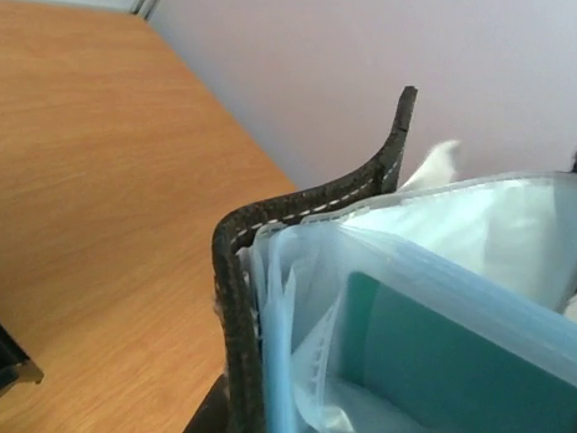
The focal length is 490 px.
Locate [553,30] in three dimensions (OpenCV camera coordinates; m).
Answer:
(0.343, -0.241, 0.652)

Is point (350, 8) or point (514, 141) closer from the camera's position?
point (514, 141)

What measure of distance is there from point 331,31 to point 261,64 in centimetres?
13.2

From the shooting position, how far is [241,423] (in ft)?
0.211

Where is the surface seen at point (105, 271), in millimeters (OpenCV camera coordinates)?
(-180, 54, 467)

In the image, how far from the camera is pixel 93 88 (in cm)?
65.2

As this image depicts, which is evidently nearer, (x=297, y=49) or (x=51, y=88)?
(x=51, y=88)

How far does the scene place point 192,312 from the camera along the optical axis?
19.84 inches

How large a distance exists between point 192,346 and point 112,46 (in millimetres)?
517

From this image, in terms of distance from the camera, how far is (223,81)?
0.877m

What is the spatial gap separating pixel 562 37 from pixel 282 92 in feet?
1.338

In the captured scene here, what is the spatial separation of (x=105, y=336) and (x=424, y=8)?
61.3cm

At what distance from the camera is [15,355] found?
31.3cm

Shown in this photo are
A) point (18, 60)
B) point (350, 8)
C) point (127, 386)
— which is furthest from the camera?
point (350, 8)

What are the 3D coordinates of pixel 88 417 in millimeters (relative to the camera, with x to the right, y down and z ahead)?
(-156, 157, 367)

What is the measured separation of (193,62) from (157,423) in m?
0.677

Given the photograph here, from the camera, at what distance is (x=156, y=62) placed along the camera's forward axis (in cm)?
80.9

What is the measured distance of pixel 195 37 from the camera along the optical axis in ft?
2.897

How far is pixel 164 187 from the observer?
610 mm

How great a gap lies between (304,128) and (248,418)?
0.787 metres

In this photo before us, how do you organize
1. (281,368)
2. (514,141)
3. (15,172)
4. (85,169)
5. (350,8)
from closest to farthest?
(281,368) → (15,172) → (85,169) → (514,141) → (350,8)

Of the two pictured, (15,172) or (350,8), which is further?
(350,8)

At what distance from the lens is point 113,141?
60.5cm
